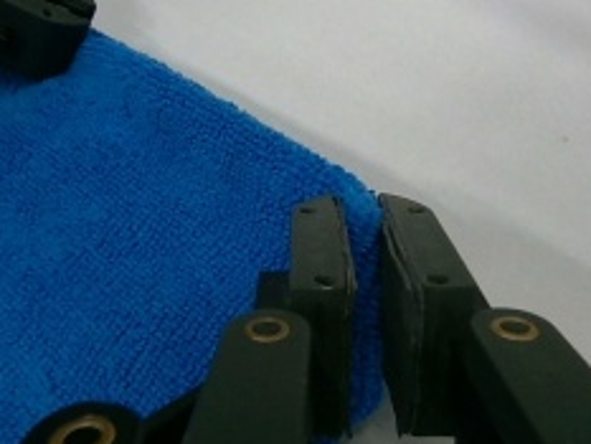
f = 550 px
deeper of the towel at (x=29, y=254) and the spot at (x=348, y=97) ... the spot at (x=348, y=97)
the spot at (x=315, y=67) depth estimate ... 156 millimetres
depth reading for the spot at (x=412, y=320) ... 76 millimetres
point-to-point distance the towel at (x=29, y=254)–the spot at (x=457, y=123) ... 107 millimetres
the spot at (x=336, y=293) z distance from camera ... 76 millimetres
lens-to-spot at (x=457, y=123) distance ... 137 millimetres
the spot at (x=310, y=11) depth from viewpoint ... 167 millimetres
